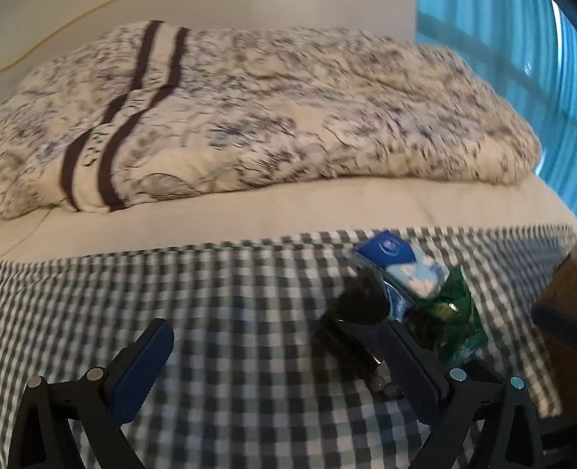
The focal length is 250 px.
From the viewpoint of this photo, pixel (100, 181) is 28.5 centimeters away.
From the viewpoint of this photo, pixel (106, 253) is 22.1 centimeters away.
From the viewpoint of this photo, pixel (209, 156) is 28.5 centimeters away.
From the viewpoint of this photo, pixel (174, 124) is 33.0 centimeters away.
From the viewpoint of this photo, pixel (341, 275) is 21.1 centimeters away.
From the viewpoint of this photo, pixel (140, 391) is 6.6 centimeters away.
